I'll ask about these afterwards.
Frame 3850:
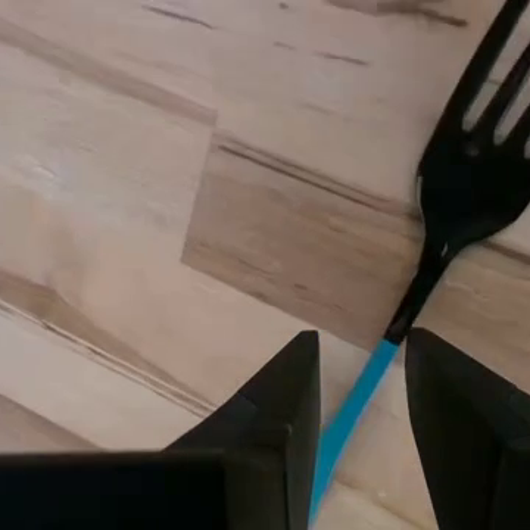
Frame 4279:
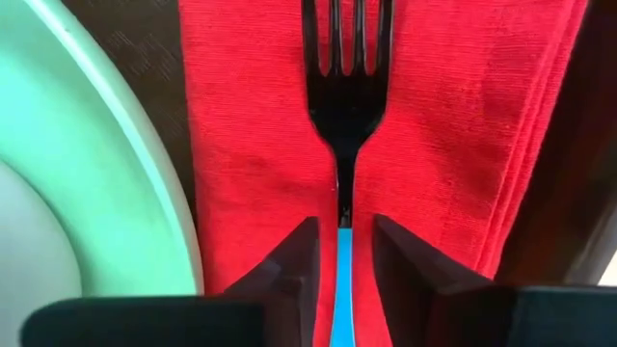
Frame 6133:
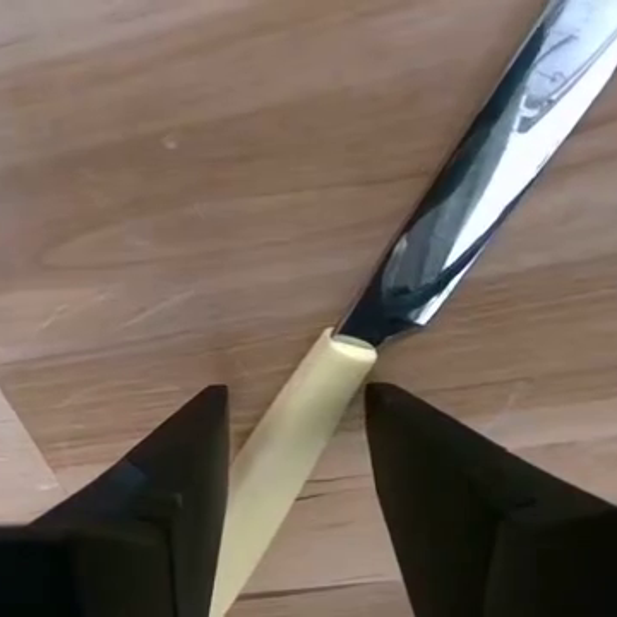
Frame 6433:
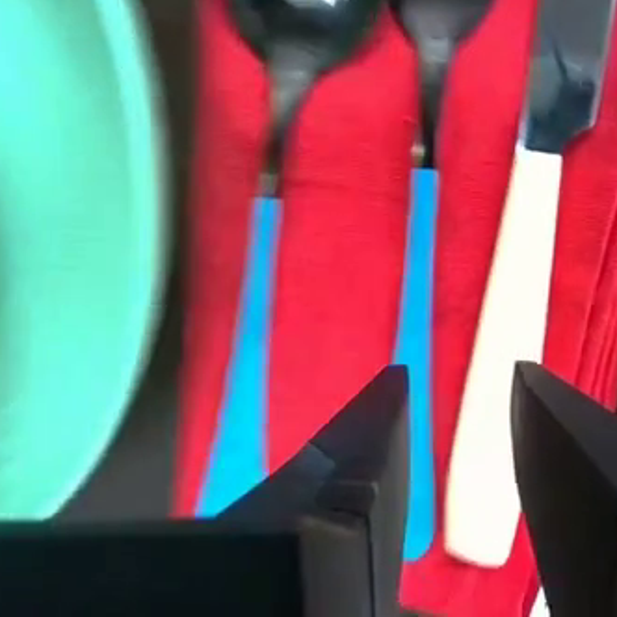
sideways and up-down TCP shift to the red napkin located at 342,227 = Left: 2.4 centimetres and up: 1.5 centimetres
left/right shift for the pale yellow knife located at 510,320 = Right: 1.7 centimetres
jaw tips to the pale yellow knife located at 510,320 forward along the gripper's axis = 3.7 centimetres
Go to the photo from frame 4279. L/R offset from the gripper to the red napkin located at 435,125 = Right: 2.8 centimetres
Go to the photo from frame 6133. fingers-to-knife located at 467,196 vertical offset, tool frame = Up: 4.1 centimetres
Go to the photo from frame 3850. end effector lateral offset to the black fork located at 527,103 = Right: 3.4 centimetres
